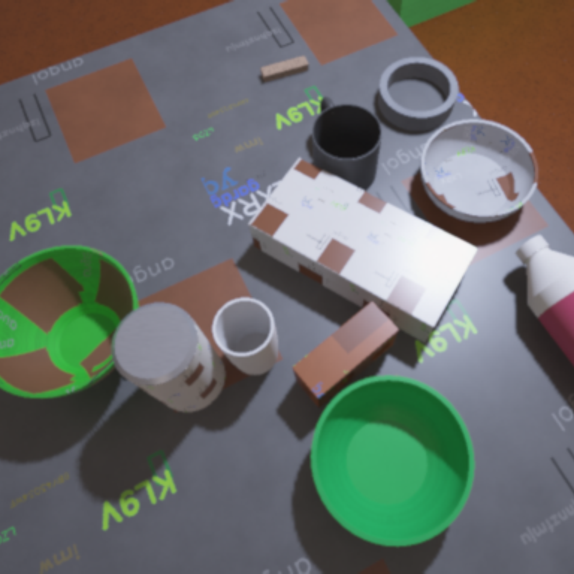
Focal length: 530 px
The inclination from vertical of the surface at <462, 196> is 90°.
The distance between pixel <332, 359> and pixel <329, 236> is 0.124 m.
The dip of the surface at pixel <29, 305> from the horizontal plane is 58°.
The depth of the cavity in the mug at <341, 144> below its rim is 0.063 m.
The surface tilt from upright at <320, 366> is 90°.
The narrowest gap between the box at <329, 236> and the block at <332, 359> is 0.008 m.
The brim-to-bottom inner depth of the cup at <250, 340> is 0.080 m.
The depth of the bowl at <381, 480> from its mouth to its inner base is 0.049 m.
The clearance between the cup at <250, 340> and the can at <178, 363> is 0.008 m.
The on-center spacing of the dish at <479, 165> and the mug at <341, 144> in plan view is 0.144 m.
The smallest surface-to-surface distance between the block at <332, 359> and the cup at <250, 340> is 0.023 m.
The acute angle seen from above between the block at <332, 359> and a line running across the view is 39°.
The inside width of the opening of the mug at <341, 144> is 0.070 m.
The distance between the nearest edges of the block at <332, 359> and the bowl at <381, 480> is 0.009 m.
